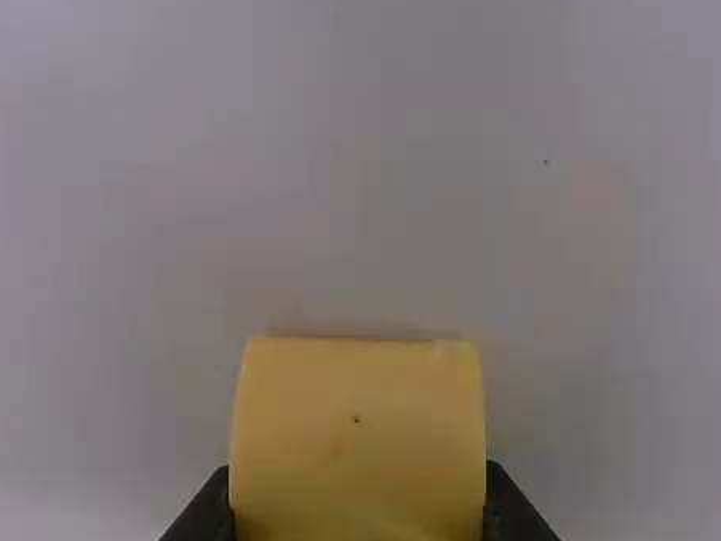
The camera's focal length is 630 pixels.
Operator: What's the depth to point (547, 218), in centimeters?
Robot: about 8.0 cm
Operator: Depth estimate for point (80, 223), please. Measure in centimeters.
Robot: about 8.7 cm
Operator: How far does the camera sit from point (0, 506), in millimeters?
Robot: about 112 mm
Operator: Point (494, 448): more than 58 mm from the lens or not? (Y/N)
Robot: Y
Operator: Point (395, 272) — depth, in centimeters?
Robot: about 8.5 cm
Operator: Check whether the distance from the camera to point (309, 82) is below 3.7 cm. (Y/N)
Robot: N
